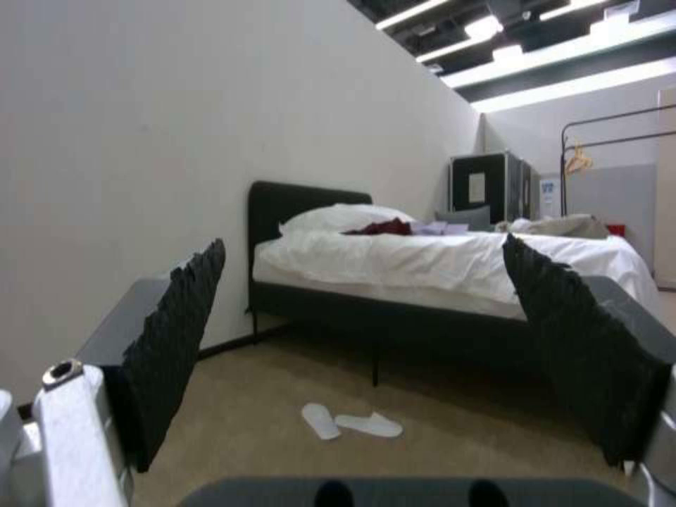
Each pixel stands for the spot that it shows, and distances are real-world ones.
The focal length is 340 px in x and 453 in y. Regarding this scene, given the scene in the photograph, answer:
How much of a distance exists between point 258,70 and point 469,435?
1.986 m

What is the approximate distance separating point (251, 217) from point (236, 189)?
0.560 ft

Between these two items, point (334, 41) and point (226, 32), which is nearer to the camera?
point (226, 32)

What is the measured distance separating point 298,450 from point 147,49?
161.0 centimetres

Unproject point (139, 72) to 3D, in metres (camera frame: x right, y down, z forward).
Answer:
(-0.983, -0.676, 1.693)

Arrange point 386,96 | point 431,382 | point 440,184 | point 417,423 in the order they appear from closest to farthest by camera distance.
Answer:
point 417,423 → point 431,382 → point 386,96 → point 440,184

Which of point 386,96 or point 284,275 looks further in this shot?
point 386,96

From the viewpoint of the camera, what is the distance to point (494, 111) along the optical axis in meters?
5.657

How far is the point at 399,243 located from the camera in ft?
5.161

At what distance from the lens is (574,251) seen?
3.740ft

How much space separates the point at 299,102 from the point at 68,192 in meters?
1.514

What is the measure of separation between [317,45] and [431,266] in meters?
1.832

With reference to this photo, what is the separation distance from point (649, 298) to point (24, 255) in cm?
227.4

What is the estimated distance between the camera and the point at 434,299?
4.732 ft

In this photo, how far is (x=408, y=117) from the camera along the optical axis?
12.583ft

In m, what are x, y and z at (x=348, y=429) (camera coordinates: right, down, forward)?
(0.042, 0.506, 1.321)

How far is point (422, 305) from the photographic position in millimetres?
1485

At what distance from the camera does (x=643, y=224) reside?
14.358 feet

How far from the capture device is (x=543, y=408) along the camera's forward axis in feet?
4.645

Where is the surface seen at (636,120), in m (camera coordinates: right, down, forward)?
(3.837, -1.286, 4.374)

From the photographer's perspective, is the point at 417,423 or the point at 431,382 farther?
the point at 431,382

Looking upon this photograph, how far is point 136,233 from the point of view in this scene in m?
1.722

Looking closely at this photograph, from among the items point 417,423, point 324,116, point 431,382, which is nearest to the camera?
point 417,423
